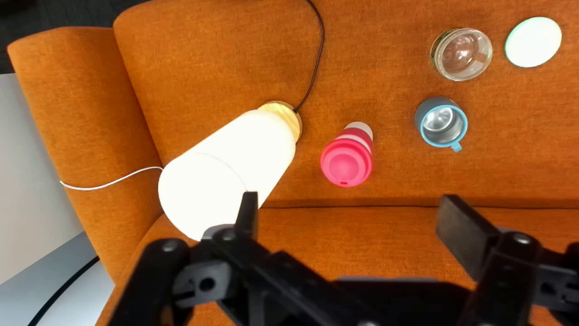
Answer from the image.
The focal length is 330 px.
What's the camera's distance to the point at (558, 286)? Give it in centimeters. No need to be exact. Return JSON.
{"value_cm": 11}

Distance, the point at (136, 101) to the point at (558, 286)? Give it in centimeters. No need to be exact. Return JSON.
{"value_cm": 101}

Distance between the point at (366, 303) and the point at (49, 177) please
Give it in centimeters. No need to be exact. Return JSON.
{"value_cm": 128}

